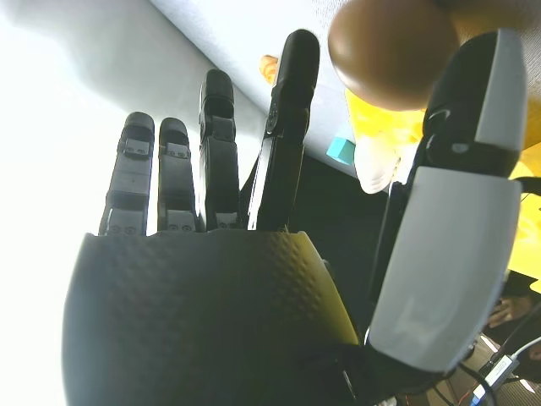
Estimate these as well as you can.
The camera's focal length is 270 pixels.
Q: If you stretched a string from the spot at (303, 203) straight to the spot at (142, 35), how long would it be?
a. 32 centimeters
b. 112 centimeters
c. 49 centimeters
d. 74 centimeters
A: c. 49 centimeters
Q: how far apart the spot at (64, 76) and the spot at (188, 35)
a. 14 centimeters
b. 28 centimeters
A: a. 14 centimeters
Q: Which object lies further away from the lens, the spot at (61, 96) or the spot at (188, 35)?
a. the spot at (61, 96)
b. the spot at (188, 35)
A: b. the spot at (188, 35)
Q: By what amount is the spot at (318, 205) deeper than the spot at (376, 161)?
a. 21 centimeters
b. 45 centimeters
c. 10 centimeters
A: b. 45 centimeters
Q: So how far away from us is the spot at (142, 35) in this picture?
a. 19 centimeters
b. 13 centimeters
c. 28 centimeters
d. 9 centimeters
A: c. 28 centimeters
Q: Which has more distance from the camera: the spot at (303, 203) or the spot at (64, 76)?
a. the spot at (64, 76)
b. the spot at (303, 203)
A: b. the spot at (303, 203)
